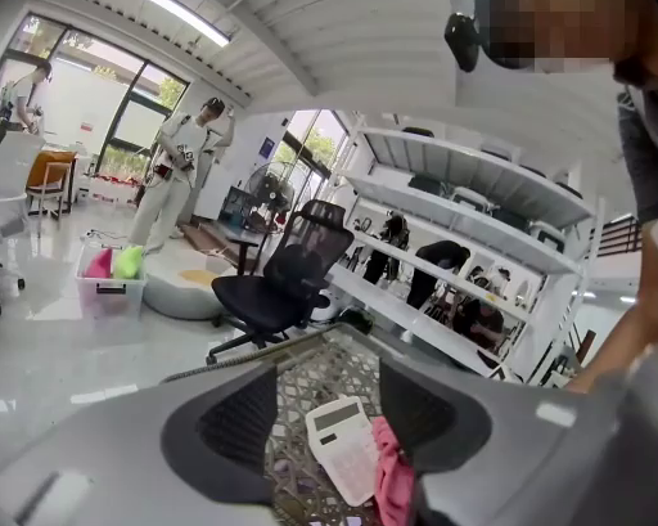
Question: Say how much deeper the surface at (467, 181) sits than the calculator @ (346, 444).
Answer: approx. 1.18 metres

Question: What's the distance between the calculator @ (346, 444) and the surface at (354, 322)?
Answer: approx. 1.35 metres

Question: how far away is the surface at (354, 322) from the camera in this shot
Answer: approx. 1.55 metres

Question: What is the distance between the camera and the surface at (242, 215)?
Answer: approx. 4.16 metres

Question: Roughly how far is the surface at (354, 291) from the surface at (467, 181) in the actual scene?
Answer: approx. 1.36 metres

